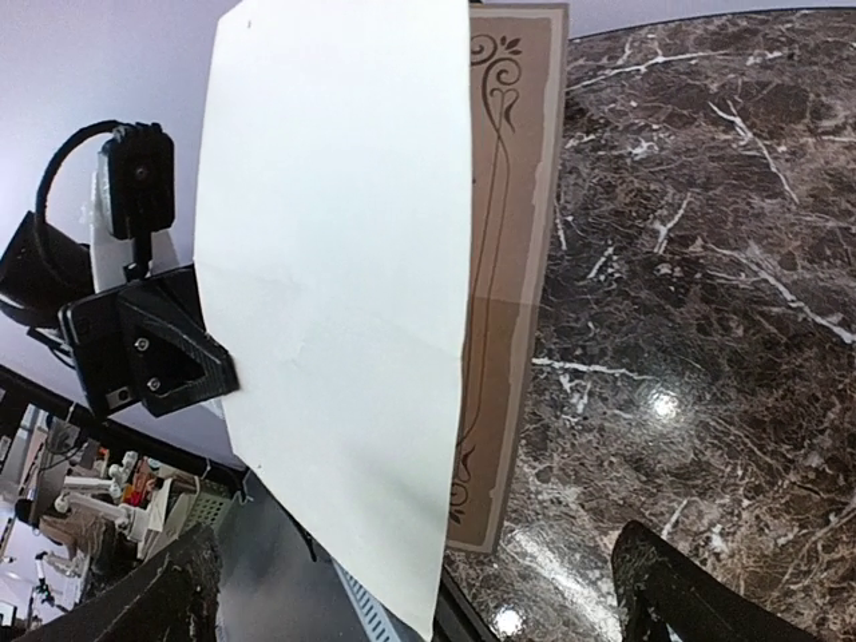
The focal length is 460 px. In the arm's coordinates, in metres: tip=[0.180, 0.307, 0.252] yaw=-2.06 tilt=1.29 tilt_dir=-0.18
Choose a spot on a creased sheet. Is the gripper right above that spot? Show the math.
Creased sheet: at (335, 217)
Where the gripper would land: (442, 559)
Gap right in the picture ≈ 0.019 m (measured parallel to the ground, though from here the point appears left of the landing spot)
Gap up in the picture ≈ 0.063 m
Picture right, in the arm's axes = (cos(yaw), sin(yaw)) = (cos(-2.06), sin(-2.06)) = (-0.470, -0.883)
Picture up, in the arm's axes = (-sin(yaw), cos(yaw)) = (0.883, -0.470)
Move = gap right × picture right + gap up × picture up = 0.019 × (-0.470, -0.883) + 0.063 × (0.883, -0.470) = (0.047, -0.046) m
Target = tip + move = (0.180, 0.307) + (0.047, -0.046) = (0.227, 0.261) m
Distance to move = √(0.047² + (-0.046)²) = 0.066 m
Lined up (within 0.02 m)? 0.066 ≥ 0.02, so no
